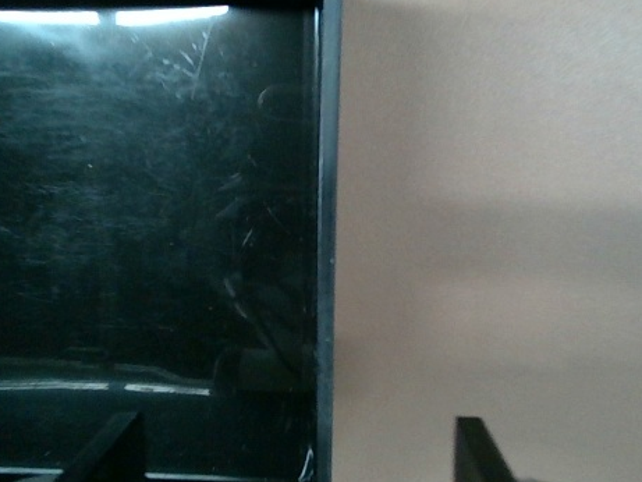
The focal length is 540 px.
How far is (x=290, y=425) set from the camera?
249mm

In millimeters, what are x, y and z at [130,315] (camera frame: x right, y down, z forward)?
(-84, 33, 241)

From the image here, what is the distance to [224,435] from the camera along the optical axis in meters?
0.252

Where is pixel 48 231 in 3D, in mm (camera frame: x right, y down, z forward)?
(-117, -4, 234)

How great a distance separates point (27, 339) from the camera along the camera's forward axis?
247 millimetres

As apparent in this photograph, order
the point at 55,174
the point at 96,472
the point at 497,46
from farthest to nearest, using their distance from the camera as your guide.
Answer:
1. the point at 55,174
2. the point at 497,46
3. the point at 96,472

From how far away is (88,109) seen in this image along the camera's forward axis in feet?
0.724

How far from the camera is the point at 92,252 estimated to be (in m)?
0.235

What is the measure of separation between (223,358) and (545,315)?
0.143m

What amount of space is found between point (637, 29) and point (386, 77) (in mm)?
99

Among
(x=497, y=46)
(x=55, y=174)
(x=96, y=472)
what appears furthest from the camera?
(x=55, y=174)

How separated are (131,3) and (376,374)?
0.604ft

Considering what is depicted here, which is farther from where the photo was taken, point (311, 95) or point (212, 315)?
point (212, 315)

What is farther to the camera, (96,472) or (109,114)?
(109,114)

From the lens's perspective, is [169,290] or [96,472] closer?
[96,472]

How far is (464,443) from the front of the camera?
13.5 centimetres

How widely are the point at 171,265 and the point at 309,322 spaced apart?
0.211 ft

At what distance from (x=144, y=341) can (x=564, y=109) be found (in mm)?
204

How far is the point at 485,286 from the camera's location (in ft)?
0.753

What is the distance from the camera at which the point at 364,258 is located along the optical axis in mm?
230

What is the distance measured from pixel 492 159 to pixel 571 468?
151mm

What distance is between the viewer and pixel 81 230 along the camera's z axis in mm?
233

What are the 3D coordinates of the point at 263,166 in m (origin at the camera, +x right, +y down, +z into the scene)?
(-0.023, -0.031, 0.222)
